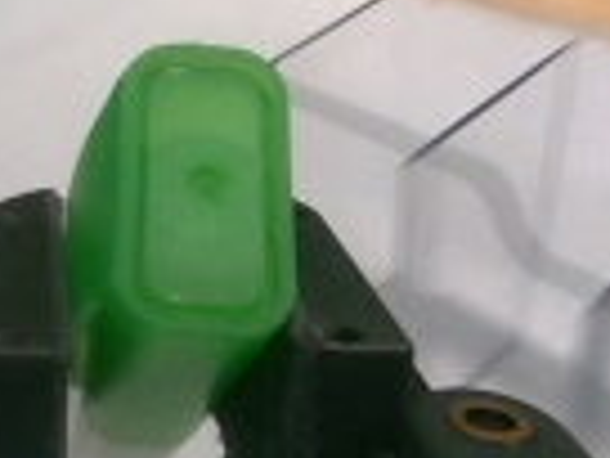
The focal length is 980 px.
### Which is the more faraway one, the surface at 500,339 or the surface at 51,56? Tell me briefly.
It would be the surface at 51,56.

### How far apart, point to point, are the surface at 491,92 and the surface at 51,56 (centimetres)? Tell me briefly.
It's about 19.3 centimetres.

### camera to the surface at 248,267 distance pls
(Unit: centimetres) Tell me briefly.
Around 8.2 centimetres.

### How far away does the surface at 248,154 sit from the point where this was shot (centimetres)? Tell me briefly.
Looks like 8.5 centimetres.

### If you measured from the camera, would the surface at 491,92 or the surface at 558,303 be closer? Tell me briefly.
The surface at 558,303 is closer to the camera.

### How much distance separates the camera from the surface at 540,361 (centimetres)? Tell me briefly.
Estimated at 29.8 centimetres.

